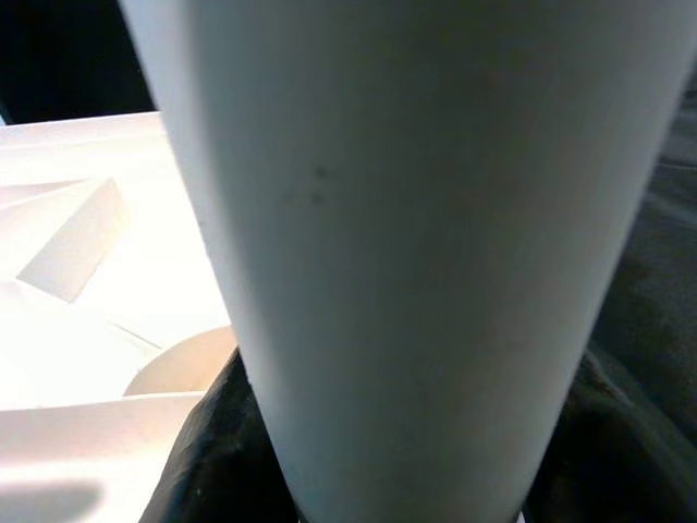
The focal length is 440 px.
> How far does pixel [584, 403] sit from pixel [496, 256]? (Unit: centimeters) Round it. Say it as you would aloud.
three centimetres
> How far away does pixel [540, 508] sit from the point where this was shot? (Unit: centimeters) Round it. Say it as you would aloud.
six centimetres
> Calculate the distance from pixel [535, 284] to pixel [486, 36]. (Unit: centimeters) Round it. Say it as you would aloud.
three centimetres
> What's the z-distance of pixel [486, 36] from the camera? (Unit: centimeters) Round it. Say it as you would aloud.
four centimetres
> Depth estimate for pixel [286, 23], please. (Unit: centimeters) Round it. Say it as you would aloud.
four centimetres
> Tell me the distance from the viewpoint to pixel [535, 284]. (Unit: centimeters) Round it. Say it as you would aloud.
five centimetres
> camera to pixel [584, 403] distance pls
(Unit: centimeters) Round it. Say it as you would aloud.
six centimetres
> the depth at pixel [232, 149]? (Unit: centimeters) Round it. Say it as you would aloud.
five centimetres
